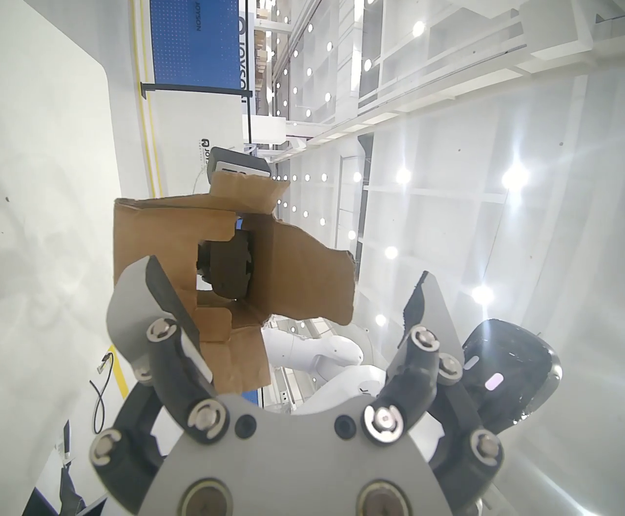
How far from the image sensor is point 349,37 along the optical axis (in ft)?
16.424

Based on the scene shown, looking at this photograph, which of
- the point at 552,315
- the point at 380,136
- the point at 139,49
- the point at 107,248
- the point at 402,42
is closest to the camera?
the point at 107,248

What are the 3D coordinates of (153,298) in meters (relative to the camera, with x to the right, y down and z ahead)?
(-0.055, 0.014, 0.087)

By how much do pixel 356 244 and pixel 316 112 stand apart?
4.094 meters

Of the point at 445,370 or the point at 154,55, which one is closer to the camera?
the point at 445,370

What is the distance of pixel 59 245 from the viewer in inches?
13.89

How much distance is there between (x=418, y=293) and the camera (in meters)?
0.104

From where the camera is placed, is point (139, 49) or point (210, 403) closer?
point (210, 403)

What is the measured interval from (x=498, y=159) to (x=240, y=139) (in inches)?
155.23

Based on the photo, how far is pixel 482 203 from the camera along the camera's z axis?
375.0cm

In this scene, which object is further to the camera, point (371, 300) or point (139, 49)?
point (371, 300)

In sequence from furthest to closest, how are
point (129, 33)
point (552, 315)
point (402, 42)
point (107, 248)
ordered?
1. point (402, 42)
2. point (552, 315)
3. point (129, 33)
4. point (107, 248)

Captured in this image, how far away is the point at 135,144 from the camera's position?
224.2 centimetres

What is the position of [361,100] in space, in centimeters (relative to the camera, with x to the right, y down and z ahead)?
(144.1, -372.7, 524.6)

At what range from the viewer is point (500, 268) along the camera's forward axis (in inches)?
143.77

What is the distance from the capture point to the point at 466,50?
335.0cm

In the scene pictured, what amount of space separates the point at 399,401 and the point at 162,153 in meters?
3.244

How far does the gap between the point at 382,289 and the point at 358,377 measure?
545.6 cm

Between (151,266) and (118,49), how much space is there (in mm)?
2845

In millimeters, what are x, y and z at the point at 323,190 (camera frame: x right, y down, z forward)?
(779, -2189, 7156)

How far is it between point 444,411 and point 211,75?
3337mm

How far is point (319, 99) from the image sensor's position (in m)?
6.597

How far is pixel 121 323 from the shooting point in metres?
0.079
